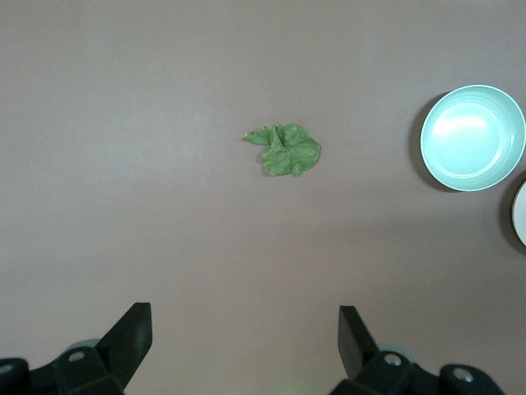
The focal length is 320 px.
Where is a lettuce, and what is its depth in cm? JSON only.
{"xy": [286, 150], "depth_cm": 61.3}
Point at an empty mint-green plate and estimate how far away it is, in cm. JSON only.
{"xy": [472, 137], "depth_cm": 61.8}
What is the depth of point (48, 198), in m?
0.652
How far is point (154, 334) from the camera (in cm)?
69.2
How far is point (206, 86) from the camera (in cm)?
61.7
